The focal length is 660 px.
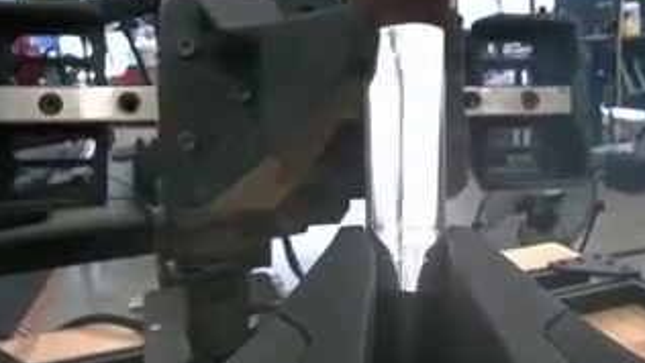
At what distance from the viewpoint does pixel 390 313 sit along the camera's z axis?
0.091m

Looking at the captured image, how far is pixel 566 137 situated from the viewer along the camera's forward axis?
0.214 meters

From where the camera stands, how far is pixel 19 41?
187 mm

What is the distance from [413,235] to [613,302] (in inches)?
21.84

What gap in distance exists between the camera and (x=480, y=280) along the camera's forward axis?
0.281 feet

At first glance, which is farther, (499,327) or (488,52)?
(488,52)

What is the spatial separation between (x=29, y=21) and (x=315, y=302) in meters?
0.146

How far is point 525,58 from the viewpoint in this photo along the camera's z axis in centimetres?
21.5

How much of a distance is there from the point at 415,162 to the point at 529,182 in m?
0.126

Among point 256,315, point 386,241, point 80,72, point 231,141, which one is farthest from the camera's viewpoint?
point 256,315

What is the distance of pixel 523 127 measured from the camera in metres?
0.213

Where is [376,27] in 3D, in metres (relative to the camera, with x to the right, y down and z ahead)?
(0.008, -0.024, 0.102)

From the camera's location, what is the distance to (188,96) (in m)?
0.175

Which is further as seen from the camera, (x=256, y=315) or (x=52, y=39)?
(x=256, y=315)

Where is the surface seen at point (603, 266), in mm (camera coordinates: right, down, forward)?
(268, 80, 631)

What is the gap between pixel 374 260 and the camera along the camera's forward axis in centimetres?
9.3

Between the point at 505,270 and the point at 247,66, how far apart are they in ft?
0.336
